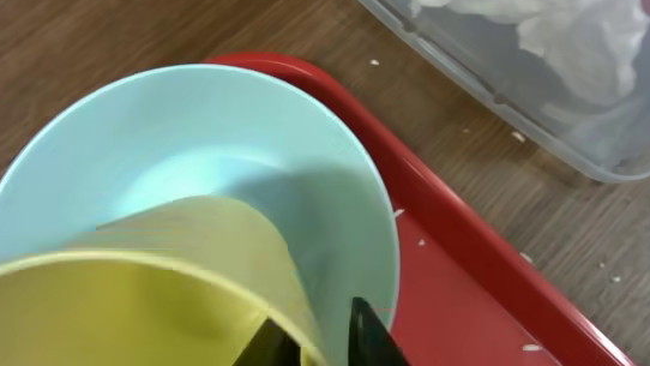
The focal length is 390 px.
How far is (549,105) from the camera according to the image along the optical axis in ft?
0.531

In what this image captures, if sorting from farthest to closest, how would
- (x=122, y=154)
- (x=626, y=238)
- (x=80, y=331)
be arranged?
(x=626, y=238) → (x=122, y=154) → (x=80, y=331)

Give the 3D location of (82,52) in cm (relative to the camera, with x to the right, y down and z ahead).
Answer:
(-11.1, -6.0, 17.7)

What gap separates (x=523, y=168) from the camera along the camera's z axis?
17.0 cm

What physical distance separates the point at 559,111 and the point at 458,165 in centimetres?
4.7

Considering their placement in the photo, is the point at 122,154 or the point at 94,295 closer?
the point at 94,295

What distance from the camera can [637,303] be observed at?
158 mm

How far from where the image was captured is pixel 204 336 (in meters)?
0.135

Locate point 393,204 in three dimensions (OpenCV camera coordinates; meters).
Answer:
(0.029, 0.009, 0.163)

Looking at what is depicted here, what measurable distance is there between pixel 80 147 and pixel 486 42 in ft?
0.499

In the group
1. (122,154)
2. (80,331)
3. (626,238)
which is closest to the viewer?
(80,331)

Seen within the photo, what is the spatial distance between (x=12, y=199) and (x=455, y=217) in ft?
0.472

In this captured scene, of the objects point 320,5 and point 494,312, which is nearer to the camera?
point 494,312

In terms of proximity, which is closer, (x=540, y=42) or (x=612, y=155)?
(x=540, y=42)

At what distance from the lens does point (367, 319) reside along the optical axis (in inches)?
3.10

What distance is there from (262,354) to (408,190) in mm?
104

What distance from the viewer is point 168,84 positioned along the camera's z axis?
0.128 m

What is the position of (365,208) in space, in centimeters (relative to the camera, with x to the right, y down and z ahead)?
(1.2, 0.8, 12.0)

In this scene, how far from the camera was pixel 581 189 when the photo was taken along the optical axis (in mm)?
169

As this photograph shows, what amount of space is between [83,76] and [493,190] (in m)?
0.189

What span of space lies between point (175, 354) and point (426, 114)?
137 mm

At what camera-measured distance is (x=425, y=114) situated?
6.89 inches

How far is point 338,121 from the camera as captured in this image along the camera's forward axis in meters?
0.117
